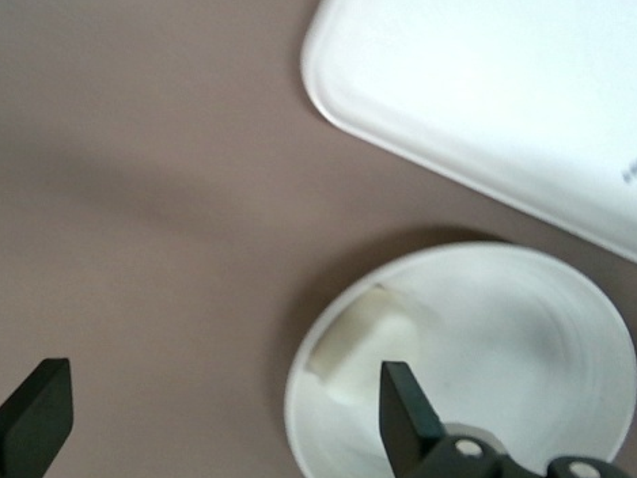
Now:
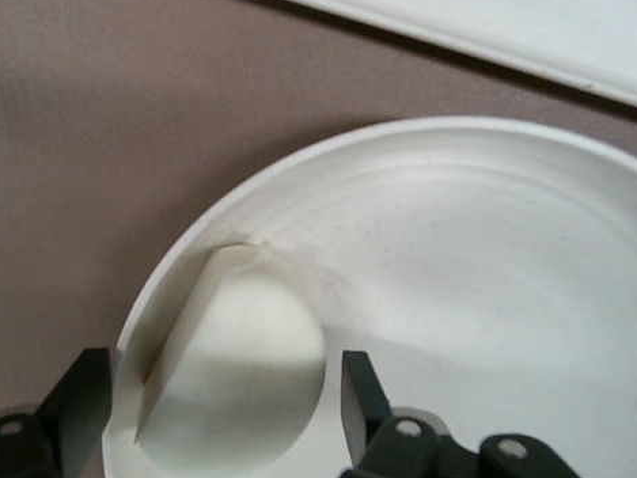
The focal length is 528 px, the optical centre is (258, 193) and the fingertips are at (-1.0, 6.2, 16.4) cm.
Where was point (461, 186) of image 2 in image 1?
[496, 277]
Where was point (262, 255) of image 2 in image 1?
[395, 302]
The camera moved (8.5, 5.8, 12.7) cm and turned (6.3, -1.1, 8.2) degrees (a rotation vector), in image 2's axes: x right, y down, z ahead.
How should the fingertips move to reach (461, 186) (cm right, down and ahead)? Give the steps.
Match in image 1: (496, 277)
Lens distortion: small
Without the rotation = (496, 277) rotated by (-6.3, 1.1, -8.2) degrees = (527, 302)
Disparity in y = 302 - 186 = 116 px
Pixels from centre = 302 - 193 = 109 px
Depth = (focal length × move down - pixels from centre × move ahead) / disparity = (528 × 5.8 - 109 × 12.7) / 116 = (3062.4 - 1384.3) / 116 = 1678.1 / 116 = 14.5 cm
Right of the camera = (x - centre x) × depth / focal length = (461 - 258) × 14.5 / 528 = 5.6 cm
Down from the camera = (y - centre y) × depth / focal length = (186 - 193) × 14.5 / 528 = -0.2 cm
From the fingertips = (right, down, depth) - fingertips = (5.6, -0.2, 14.5) - (-1.0, 6.2, 16.4) = (6.6, -6.4, -1.9) cm
If I closed now, would that point be between the fingertips? no
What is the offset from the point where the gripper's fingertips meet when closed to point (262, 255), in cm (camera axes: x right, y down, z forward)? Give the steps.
Match in image 1: (395, 302)
Lens distortion: small
Without the rotation = (395, 302) rotated by (-6.3, 1.1, -8.2) degrees = (429, 342)
Disparity in x = 429 - 262 = 167 px
Pixels from centre = 429 - 258 = 171 px
Depth = (focal length × move right - pixels from centre × move ahead) / disparity = (528 × 8.5 - 171 × 12.7) / 167 = (4488 - 2171.7) / 167 = 2316.3 / 167 = 13.9 cm
Right of the camera = (x - centre x) × depth / focal length = (262 - 258) × 13.9 / 528 = 0.1 cm
Down from the camera = (y - centre y) × depth / focal length = (255 - 193) × 13.9 / 528 = 1.6 cm
From the fingertips = (right, down, depth) - fingertips = (0.1, 1.6, 13.9) - (-1.0, 6.2, 16.4) = (1.1, -4.6, -2.5) cm
If I closed now, would that point be between the fingertips? no
